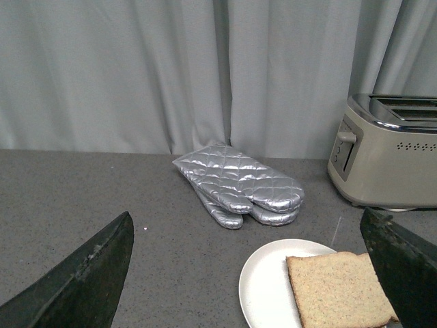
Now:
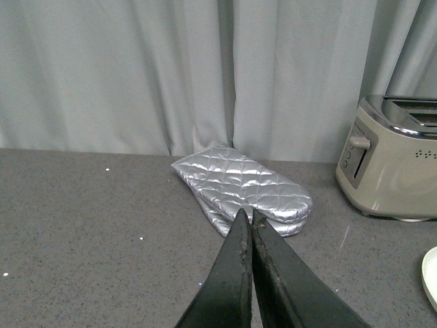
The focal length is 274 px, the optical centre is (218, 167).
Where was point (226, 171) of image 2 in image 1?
[224, 167]
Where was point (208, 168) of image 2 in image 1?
[207, 164]
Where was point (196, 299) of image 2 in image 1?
on the gripper
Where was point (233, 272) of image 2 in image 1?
on the gripper
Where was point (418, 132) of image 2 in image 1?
[399, 126]
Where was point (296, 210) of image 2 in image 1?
[289, 200]
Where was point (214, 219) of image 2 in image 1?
[213, 210]
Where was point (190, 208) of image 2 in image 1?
[191, 201]
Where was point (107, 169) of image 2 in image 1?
[112, 167]
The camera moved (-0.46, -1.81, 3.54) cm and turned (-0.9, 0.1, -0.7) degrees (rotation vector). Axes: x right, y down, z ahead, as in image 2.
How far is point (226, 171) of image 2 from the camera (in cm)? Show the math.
Same point in image 1: (224, 167)
Lens distortion: small
Without the rotation = (224, 167) rotated by (0.9, -0.1, 0.7) degrees = (224, 163)
Parallax in y = 163 - 171 = -8 px, too small to triangulate
Depth ≈ 55.1 cm
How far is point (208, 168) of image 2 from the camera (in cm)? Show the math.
Same point in image 1: (207, 164)
Lens distortion: small
Without the rotation = (207, 164) rotated by (0.9, -0.1, 0.7) degrees = (207, 160)
Parallax in y = 160 - 168 = -8 px, too small to triangulate
Depth ≈ 55.5 cm
